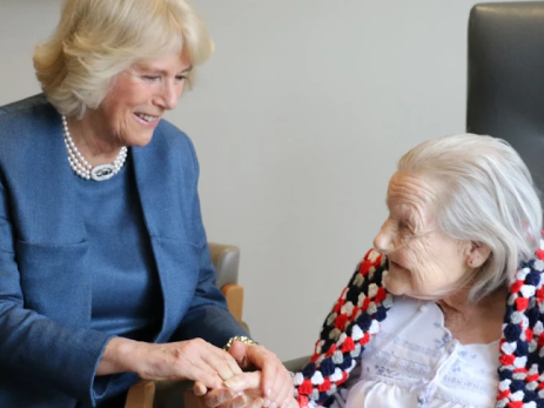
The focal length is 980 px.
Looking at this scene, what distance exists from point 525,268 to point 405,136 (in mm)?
1090

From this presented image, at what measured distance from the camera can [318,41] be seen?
9.14ft

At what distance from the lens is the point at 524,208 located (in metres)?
1.58

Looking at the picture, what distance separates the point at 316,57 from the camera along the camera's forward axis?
280 centimetres

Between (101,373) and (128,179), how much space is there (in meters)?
0.39

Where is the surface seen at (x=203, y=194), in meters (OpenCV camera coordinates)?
(-0.22, -0.03, 3.13)

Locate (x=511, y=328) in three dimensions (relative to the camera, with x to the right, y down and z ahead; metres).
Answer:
(0.39, 0.20, 1.56)

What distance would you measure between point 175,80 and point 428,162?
0.46 meters

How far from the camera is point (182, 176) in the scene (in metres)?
1.87

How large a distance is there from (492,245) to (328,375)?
38 cm

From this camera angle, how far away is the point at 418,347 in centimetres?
168

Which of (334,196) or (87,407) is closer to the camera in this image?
(87,407)

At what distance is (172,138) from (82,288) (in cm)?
36

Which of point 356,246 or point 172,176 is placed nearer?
point 172,176

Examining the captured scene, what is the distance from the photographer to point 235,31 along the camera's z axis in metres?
2.97

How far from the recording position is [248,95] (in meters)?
2.97

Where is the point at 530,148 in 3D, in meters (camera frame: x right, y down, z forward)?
(0.50, -0.11, 1.90)

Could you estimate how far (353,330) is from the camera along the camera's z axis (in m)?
1.71

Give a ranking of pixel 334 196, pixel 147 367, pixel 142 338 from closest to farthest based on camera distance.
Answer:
1. pixel 147 367
2. pixel 142 338
3. pixel 334 196

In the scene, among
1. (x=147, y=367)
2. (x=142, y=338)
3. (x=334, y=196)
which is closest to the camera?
(x=147, y=367)

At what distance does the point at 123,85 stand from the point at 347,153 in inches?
47.4

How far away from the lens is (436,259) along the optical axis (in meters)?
1.60

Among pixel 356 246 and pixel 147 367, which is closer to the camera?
pixel 147 367
